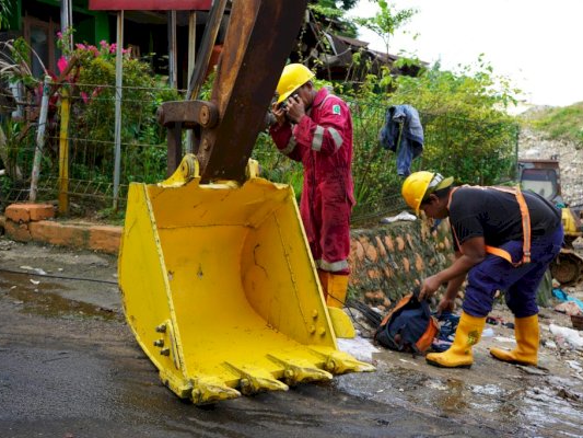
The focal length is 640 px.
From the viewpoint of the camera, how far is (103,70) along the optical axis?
6.88m

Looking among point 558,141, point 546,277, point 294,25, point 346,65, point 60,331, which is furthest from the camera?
point 558,141

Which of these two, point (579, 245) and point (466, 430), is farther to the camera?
point (579, 245)

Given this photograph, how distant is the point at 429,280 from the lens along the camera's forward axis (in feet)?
14.5

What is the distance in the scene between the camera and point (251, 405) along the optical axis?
3053 mm

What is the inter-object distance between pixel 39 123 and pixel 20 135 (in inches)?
14.7

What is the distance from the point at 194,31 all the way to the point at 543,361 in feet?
18.2

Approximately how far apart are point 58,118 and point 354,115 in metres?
3.20

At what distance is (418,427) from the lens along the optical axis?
9.98ft

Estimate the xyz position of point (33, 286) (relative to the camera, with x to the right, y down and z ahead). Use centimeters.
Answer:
(-197, 51, 494)

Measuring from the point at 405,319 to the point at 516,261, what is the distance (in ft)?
2.85

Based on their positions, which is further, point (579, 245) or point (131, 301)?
point (579, 245)

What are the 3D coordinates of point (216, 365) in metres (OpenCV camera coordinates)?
(-0.37, 0.72, 3.16)

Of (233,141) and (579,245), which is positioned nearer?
(233,141)

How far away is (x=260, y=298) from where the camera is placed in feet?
12.2

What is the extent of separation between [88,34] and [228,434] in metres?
10.3

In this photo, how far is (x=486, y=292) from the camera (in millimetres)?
4309

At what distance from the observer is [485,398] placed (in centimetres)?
379

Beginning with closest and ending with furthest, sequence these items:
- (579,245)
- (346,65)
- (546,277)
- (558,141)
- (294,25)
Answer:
(294,25), (546,277), (346,65), (579,245), (558,141)

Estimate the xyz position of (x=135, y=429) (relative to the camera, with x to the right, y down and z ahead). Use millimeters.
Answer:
(-644, 867, 2656)

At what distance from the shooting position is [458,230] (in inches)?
168

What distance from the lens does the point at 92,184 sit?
22.2ft

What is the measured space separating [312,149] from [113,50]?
16.0 ft
